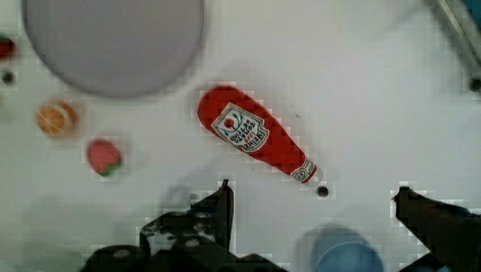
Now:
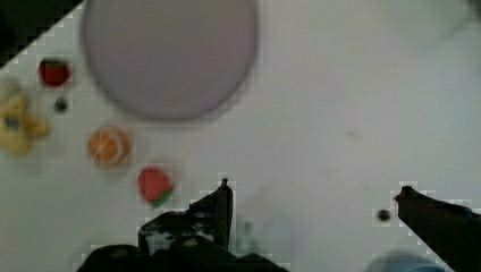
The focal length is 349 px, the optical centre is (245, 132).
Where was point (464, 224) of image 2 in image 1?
on the gripper
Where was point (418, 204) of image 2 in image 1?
on the gripper
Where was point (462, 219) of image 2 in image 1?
on the gripper
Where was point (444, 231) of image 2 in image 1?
on the gripper
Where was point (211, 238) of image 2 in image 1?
on the gripper
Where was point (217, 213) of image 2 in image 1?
on the gripper
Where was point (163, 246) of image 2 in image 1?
on the gripper
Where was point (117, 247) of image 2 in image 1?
on the gripper
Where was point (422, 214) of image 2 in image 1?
on the gripper
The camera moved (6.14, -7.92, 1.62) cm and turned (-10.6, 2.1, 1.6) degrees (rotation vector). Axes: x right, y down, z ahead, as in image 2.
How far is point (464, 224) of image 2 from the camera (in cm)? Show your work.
Match in image 1: it moves with the camera, so can't triangulate
Depth ≈ 12.1 cm
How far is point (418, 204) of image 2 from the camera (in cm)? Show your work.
Match in image 1: it moves with the camera, so can't triangulate
Depth ≈ 15.1 cm
